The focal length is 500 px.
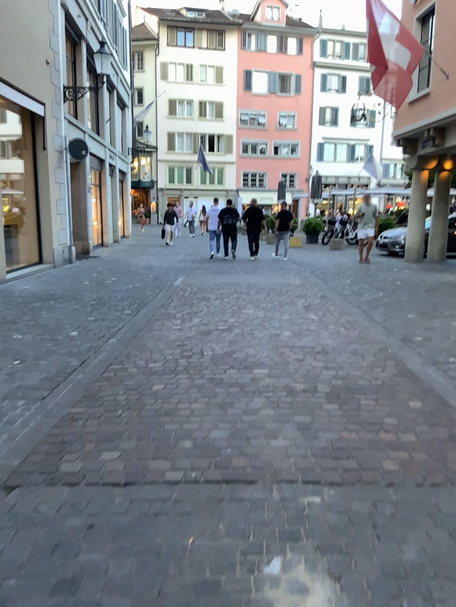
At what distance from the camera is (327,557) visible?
1831 mm

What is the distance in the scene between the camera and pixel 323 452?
2.68 m

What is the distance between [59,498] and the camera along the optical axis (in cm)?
226

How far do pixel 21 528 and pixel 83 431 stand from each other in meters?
0.96

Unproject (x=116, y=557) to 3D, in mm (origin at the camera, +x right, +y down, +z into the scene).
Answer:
(-407, 959, 1848)

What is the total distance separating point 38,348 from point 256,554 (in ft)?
11.3

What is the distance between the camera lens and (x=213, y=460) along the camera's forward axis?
260 cm

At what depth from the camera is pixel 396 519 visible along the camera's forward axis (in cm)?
208

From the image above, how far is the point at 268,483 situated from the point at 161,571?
743 mm

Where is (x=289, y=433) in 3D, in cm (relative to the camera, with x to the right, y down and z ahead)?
(36, 79, 290)

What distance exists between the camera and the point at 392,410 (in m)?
3.29

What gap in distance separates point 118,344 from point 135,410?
178 cm

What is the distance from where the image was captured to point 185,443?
2795 mm

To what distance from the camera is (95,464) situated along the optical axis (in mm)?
2568

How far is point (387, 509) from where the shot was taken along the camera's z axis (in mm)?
2156

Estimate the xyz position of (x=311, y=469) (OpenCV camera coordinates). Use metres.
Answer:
(0.42, 0.86, 2.50)

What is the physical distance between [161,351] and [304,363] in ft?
4.38
